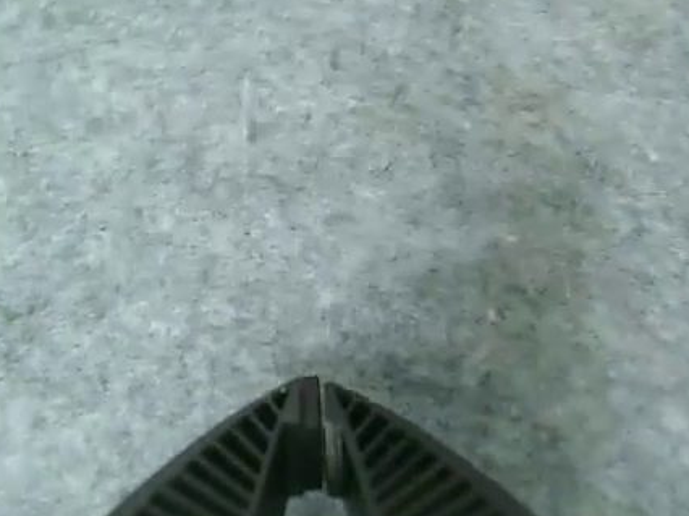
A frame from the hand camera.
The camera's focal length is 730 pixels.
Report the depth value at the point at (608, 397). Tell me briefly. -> 0.161 meters, roughly.
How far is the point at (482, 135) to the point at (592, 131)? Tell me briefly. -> Around 0.027 meters, point to point.
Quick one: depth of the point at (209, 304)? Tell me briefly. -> Close to 0.160 meters.
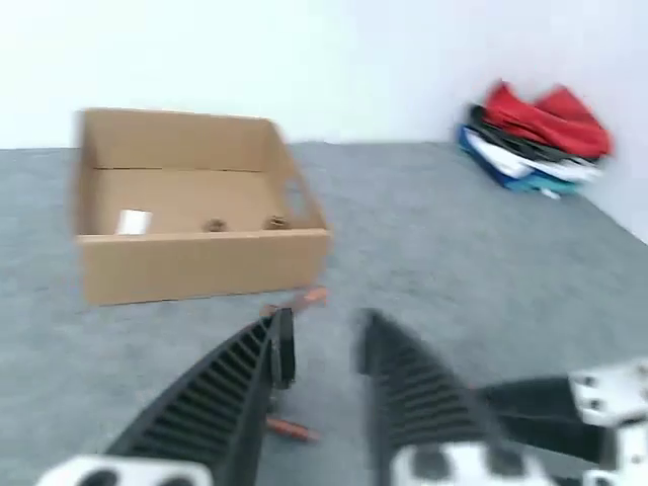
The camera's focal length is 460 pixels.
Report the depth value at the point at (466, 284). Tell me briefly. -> 0.442 meters, roughly.
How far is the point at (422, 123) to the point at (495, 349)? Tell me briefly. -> Around 0.373 meters, point to point.
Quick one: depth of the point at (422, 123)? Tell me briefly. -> Close to 0.667 meters.
